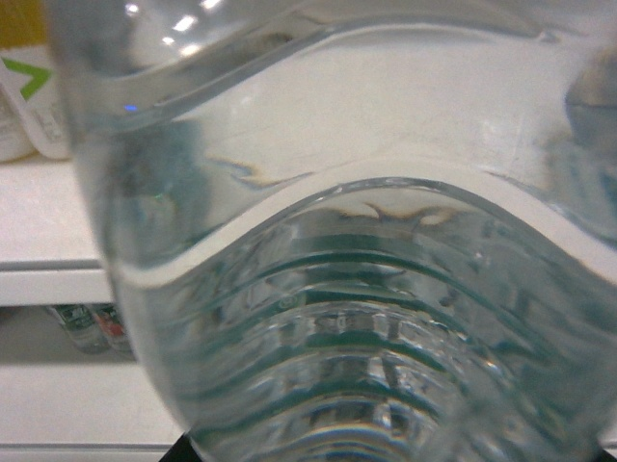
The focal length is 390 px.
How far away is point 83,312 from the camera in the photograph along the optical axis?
1.631ft

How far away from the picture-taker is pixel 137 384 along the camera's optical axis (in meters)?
0.515

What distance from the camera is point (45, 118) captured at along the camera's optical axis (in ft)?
1.141

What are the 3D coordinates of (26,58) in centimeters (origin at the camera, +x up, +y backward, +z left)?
(15.2, -31.9, 24.2)

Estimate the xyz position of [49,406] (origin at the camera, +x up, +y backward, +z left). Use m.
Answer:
(-0.220, -0.500, 0.349)

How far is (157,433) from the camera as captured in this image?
0.464 m

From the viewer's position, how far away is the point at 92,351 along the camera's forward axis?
1.790ft

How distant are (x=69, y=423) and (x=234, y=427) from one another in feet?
1.723

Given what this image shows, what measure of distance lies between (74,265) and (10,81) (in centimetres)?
18.9

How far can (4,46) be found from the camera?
0.311m

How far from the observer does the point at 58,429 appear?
0.477 meters

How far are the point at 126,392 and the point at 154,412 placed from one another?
56 mm

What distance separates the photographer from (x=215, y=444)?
8.4 centimetres
